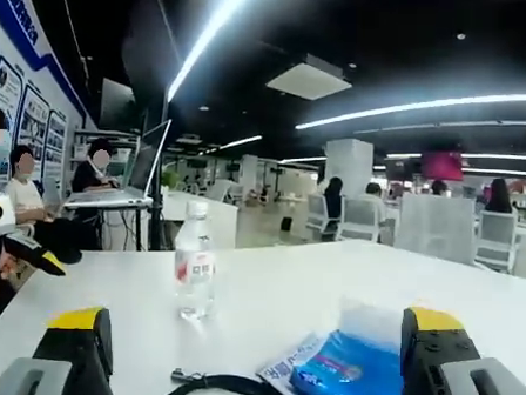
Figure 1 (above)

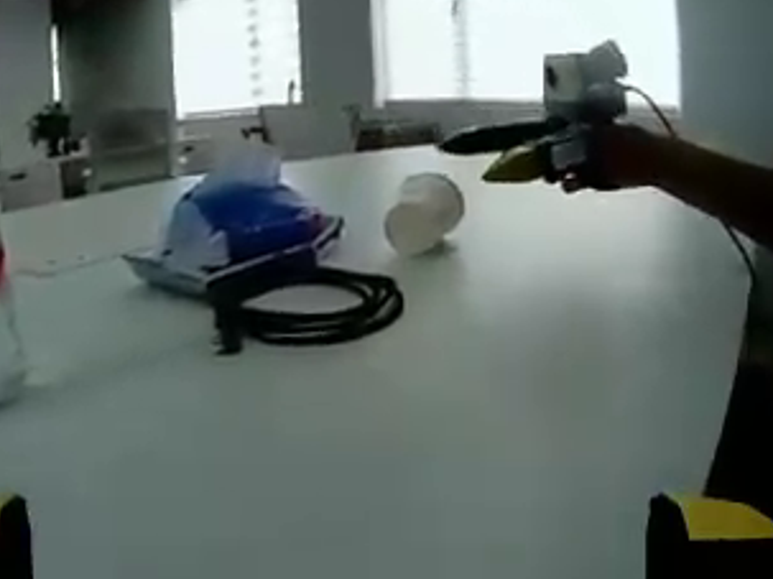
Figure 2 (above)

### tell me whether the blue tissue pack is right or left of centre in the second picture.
left

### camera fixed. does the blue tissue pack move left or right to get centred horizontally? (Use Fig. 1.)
left

